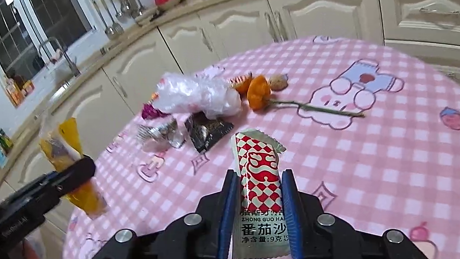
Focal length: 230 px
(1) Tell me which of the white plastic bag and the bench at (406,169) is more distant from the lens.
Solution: The white plastic bag.
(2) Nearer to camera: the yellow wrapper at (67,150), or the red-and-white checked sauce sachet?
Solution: The red-and-white checked sauce sachet is the nearer one.
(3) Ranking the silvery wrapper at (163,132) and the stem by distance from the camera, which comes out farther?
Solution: The silvery wrapper is the more distant one.
